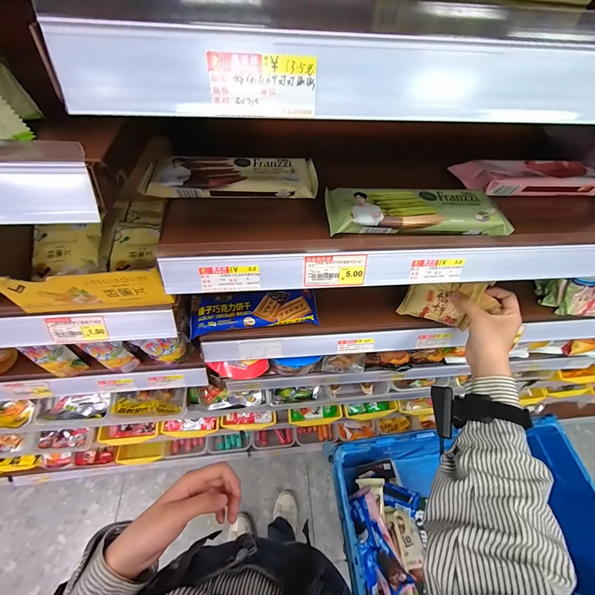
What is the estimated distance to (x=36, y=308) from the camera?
343 mm

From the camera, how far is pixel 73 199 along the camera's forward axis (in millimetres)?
209

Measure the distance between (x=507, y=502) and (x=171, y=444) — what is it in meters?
1.11

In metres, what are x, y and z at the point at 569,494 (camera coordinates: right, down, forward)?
(0.665, 0.481, 0.681)

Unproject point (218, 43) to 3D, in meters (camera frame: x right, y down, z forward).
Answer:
(-0.045, -0.145, 0.160)

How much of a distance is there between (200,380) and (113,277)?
0.28 metres

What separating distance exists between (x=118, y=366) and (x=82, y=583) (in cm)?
28.7

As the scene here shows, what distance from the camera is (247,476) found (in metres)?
1.17

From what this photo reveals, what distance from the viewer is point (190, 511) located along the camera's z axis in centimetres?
30.4

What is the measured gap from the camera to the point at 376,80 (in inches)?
6.94

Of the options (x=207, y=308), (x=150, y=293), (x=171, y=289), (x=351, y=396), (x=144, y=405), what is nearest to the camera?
(x=171, y=289)

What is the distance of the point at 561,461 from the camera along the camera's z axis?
695 millimetres

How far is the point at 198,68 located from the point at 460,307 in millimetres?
439

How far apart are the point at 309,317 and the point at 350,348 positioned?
9.6 cm

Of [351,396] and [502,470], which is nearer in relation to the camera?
[502,470]

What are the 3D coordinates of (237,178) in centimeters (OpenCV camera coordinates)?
(-7.2, -14.3, 33.5)

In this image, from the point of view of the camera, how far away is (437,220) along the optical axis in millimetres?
304

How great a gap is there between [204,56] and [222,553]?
0.56 m

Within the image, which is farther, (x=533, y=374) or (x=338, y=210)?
(x=533, y=374)

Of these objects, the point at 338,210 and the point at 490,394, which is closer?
the point at 338,210

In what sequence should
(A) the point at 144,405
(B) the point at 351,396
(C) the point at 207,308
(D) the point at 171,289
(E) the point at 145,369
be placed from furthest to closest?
(B) the point at 351,396 > (A) the point at 144,405 > (E) the point at 145,369 > (C) the point at 207,308 > (D) the point at 171,289

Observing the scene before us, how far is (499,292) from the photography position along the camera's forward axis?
43.1 cm

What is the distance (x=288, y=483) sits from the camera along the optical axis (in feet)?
3.94
